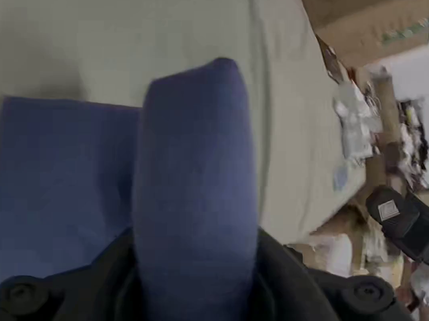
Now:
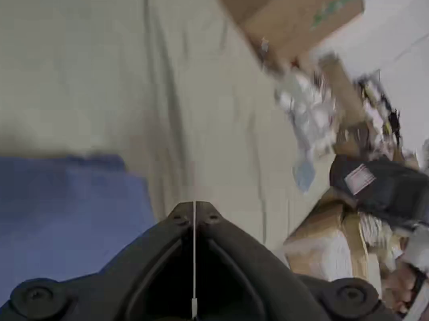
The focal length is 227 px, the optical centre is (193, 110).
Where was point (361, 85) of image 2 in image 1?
[402, 108]
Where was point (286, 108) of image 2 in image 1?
[340, 114]
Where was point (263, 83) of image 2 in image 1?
[326, 89]
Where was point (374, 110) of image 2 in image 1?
[408, 135]
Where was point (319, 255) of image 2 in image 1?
[324, 252]
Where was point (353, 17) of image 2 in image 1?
[416, 46]
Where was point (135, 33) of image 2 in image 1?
[244, 23]
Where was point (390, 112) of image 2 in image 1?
[422, 142]
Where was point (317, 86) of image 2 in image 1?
[367, 99]
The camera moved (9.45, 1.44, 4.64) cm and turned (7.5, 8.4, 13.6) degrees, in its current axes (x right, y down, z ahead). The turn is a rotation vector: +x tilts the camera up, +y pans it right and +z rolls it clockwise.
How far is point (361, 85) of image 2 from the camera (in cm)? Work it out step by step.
In image 1: (402, 108)
Lens distortion: too large to triangulate
Depth ≈ 199.4 cm
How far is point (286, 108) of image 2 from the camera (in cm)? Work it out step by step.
In image 1: (340, 114)
Lens distortion: too large to triangulate
Depth ≈ 69.4 cm
